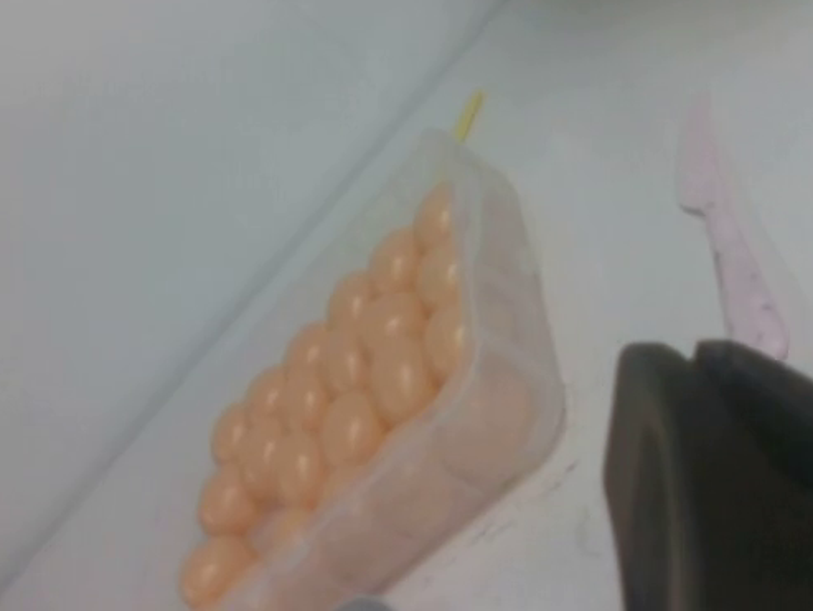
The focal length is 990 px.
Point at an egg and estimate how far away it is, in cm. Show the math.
Pixel: (352, 296)
Edges: (333, 328), (365, 272)
Size in pixels = √((365 − 333)² + (328 − 272)²) = 64 px
Actual size ≈ 4.0 cm
Distance = focal length × actual size / size in pixels = 990 × 4.0 / 64 = 61.9 cm
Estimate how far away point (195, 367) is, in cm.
93.7
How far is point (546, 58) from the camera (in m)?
0.658
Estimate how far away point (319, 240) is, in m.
0.836
